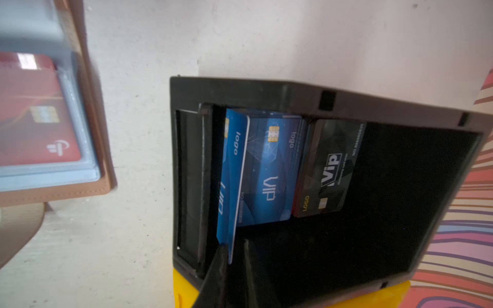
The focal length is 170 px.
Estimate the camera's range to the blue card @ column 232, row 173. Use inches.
3.8 inches
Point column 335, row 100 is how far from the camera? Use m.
0.064 meters
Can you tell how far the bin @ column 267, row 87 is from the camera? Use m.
0.061 meters
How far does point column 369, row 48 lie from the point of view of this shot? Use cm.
15.2 centimeters
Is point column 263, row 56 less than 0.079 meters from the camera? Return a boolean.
false
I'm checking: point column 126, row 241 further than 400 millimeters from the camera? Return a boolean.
false
